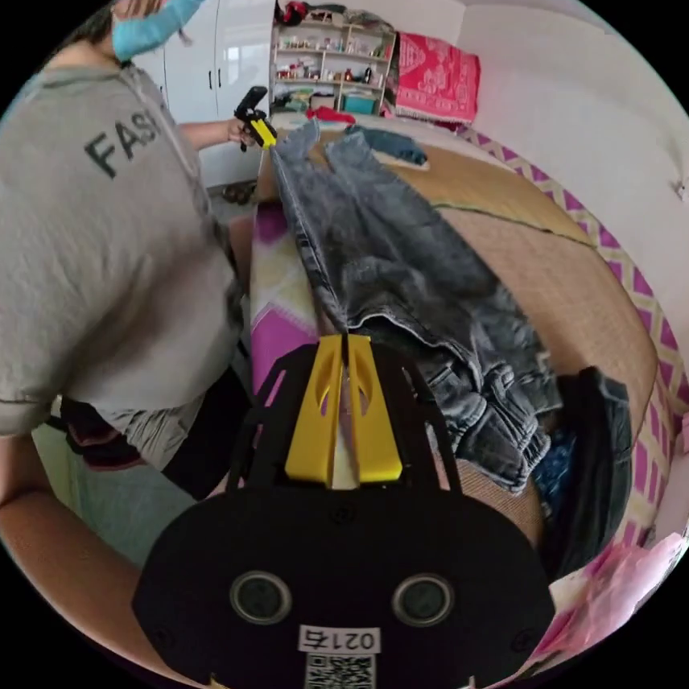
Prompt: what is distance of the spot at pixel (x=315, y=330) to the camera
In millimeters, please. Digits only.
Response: 484

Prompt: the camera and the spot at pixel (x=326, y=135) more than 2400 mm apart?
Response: Nope.

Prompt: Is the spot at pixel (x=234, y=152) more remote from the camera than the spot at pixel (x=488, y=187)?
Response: Yep.

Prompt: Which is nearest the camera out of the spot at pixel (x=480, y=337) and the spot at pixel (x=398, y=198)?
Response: spot at pixel (x=480, y=337)

